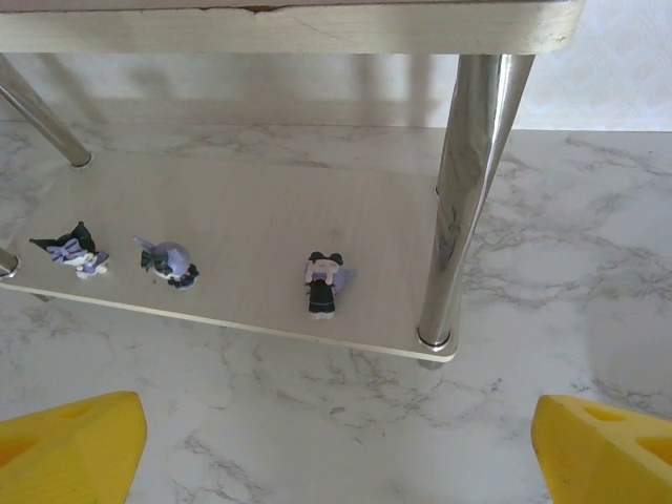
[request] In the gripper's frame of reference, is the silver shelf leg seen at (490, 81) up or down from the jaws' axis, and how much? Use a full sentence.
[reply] The up/down move of the end effector in its own frame that lines it up with the silver shelf leg seen at (490, 81) is 0.067 metres up.
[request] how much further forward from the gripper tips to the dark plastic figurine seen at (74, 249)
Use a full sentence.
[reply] Along the tool axis, the dark plastic figurine seen at (74, 249) sits beyond the tool tip by 0.288 metres.
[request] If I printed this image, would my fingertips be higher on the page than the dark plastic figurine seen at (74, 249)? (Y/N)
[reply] N.
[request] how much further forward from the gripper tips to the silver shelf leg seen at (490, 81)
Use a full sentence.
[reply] Along the tool axis, the silver shelf leg seen at (490, 81) sits beyond the tool tip by 0.077 metres.
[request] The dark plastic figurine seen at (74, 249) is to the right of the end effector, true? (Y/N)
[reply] N
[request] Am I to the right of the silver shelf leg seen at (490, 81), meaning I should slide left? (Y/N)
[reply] N
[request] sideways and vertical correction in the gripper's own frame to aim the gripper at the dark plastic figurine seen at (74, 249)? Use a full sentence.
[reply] Aligning the claw with the dark plastic figurine seen at (74, 249) in the gripper's own frame takes 0.255 metres left and 0.087 metres down.
